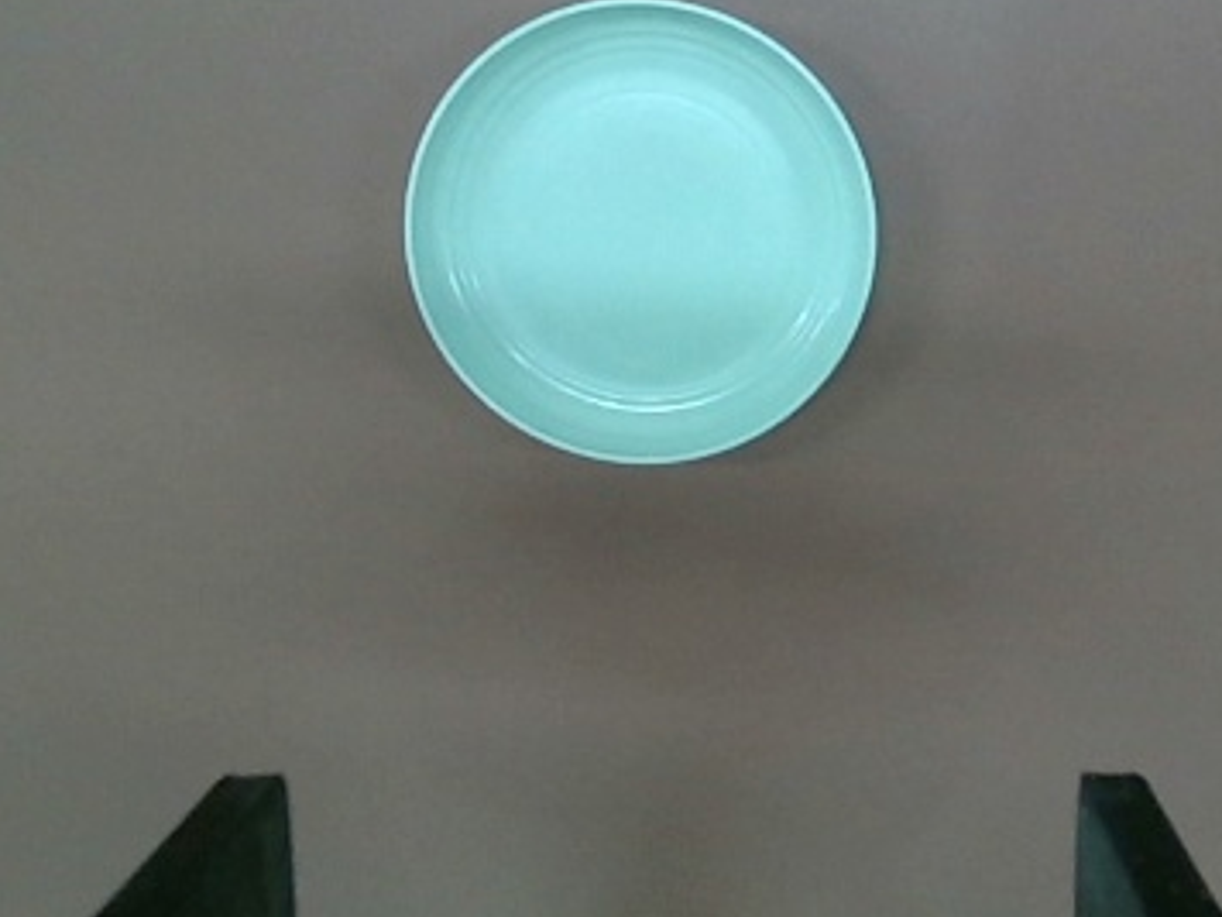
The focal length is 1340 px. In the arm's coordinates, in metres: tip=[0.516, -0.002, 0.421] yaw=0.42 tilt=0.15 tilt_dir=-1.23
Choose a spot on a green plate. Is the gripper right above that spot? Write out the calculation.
Green plate: pixel (643, 207)
Spot straight below the gripper: (758, 208)
Error right in the image ≈ -0.050 m
Error up in the image ≈ 0.001 m
Image right, in the arm's axes = (cos(yaw), sin(yaw)) = (cos(0.42), sin(0.42)) = (0.913, 0.408)
Image up, in the arm's axes = (-sin(yaw), cos(yaw)) = (-0.408, 0.913)
Move = error right * image right + error up * image up = -0.050 * (0.913, 0.408) + 0.001 * (-0.408, 0.913) = (-0.046, -0.019) m
Target = tip + move = (0.516, -0.002) + (-0.046, -0.019) = (0.470, -0.021) m
Distance to move = sqrt((-0.046)^2 + (-0.019)^2) = 0.050 m
Lined up (within 0.02 m)? 0.050 >= 0.02, so no
